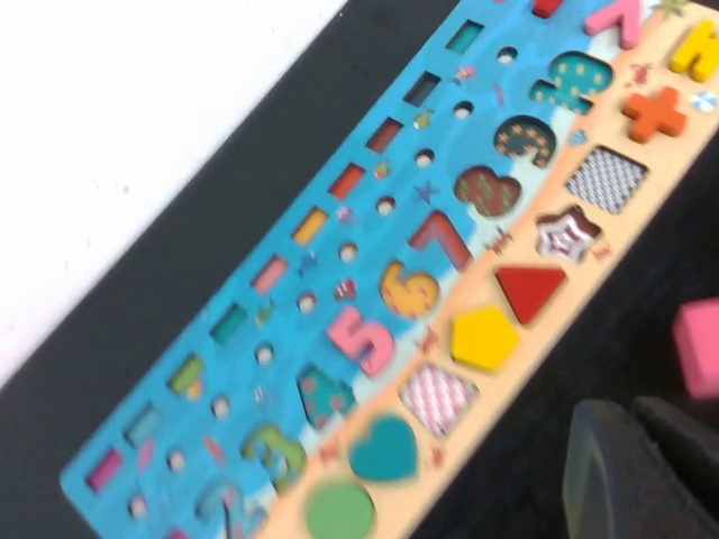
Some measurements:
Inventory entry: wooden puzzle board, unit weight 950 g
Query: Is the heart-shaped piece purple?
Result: No, it's teal green.
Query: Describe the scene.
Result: A colourful puzzle board with number and shape slots lies diagonally on a black surface, with some pieces in place and other slots empty. A pink block sits at the right edge, near part of a dark gripper. A white area fills the upper left.
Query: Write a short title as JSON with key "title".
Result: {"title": "Beach-Themed Puzzle Board on a Black Surface"}
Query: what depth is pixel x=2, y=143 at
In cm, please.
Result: Approximately 40.3 cm.
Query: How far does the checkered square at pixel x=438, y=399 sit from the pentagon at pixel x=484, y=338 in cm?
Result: Roughly 4.0 cm.
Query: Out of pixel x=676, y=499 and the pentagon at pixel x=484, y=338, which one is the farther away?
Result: I'd go with the pentagon at pixel x=484, y=338.
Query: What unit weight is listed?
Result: 950 g
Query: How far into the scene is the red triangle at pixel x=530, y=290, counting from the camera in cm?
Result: The red triangle at pixel x=530, y=290 sits about 36.4 cm away.
